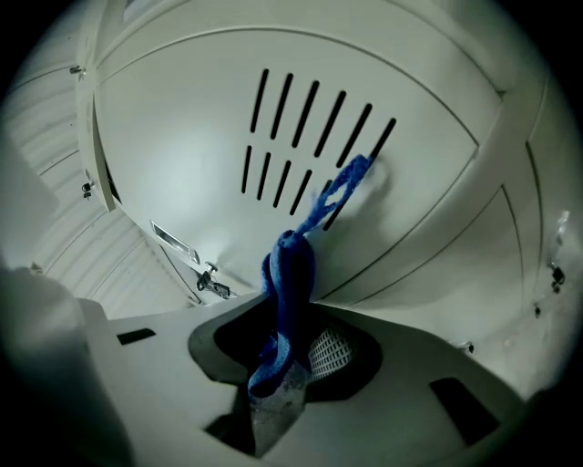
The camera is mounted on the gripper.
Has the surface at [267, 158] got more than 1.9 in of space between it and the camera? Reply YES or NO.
YES
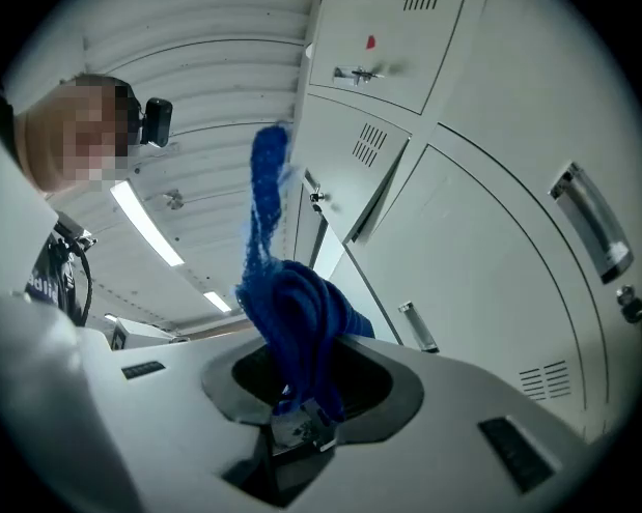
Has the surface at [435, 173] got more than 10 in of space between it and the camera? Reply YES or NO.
NO
